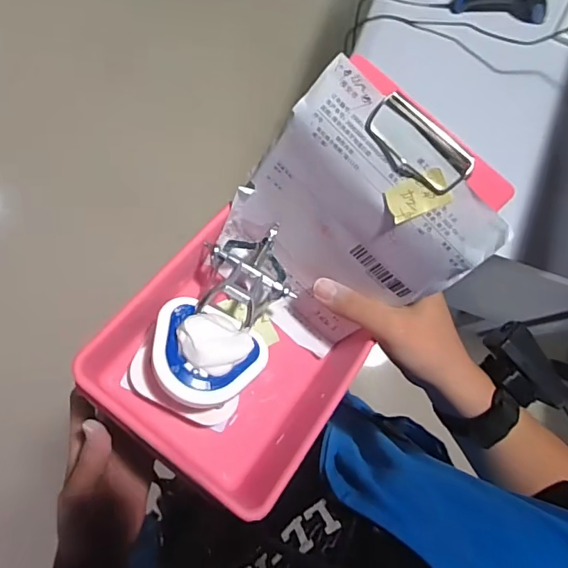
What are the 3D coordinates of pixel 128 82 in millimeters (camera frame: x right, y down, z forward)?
(-517, -670, 1610)

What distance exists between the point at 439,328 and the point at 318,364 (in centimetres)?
10.5

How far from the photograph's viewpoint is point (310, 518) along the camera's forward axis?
1.157 feet

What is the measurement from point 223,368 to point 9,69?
5.170 ft

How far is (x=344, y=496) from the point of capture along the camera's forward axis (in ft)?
1.13

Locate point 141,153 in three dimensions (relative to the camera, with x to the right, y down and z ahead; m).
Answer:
(-0.504, -0.462, 1.706)

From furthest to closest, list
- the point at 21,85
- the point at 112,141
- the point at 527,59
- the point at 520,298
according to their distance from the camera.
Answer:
the point at 112,141 > the point at 21,85 > the point at 520,298 > the point at 527,59

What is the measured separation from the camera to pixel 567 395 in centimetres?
143.9

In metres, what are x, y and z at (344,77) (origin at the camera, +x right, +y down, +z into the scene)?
(0.035, -0.119, 0.279)

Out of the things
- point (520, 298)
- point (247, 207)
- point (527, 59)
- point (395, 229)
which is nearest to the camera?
point (395, 229)

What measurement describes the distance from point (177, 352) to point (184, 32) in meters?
1.55

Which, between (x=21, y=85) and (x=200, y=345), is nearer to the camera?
(x=200, y=345)

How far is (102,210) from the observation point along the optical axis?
1.73 m

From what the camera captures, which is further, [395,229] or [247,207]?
[247,207]

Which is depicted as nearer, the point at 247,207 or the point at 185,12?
the point at 247,207

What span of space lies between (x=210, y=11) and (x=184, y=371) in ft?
5.34

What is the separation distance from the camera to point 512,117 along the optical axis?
811 millimetres

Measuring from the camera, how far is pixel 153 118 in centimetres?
166.2

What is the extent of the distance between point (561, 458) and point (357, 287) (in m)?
0.23

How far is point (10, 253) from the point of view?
164.6cm

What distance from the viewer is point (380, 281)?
34.7cm

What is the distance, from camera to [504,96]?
0.81 meters

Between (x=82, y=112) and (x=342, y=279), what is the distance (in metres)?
1.54
